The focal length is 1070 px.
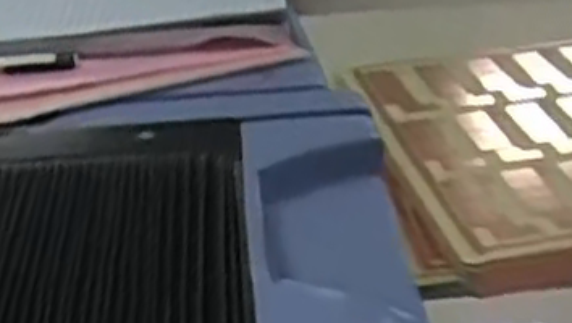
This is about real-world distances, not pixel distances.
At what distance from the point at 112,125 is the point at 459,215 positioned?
1.139 feet

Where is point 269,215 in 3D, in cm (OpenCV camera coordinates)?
(-0.8, 2.7, 52.6)

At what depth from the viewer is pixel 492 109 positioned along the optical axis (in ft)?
3.135

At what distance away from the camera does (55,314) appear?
453mm

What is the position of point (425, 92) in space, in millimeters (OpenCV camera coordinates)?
(130, -64, 991)

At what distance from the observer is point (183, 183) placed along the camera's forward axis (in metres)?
0.537

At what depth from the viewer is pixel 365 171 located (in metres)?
0.571

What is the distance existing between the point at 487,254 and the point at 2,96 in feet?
1.169

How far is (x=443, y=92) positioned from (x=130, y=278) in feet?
1.848

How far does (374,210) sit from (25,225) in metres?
0.178

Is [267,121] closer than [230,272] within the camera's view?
No

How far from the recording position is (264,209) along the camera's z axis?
20.85 inches

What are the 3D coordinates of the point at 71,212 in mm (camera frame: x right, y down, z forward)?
(-103, 25, 519)

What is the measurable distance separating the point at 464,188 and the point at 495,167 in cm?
4.0

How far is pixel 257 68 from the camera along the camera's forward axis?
0.634 meters

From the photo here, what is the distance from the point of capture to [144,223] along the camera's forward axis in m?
0.510

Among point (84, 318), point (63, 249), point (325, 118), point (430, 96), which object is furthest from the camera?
point (430, 96)

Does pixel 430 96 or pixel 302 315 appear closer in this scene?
pixel 302 315

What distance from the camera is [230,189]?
1.759 ft

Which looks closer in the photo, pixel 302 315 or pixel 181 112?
pixel 302 315

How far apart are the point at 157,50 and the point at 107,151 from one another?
102 millimetres

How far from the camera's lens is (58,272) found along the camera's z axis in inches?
19.01

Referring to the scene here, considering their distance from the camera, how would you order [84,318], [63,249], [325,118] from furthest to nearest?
1. [325,118]
2. [63,249]
3. [84,318]
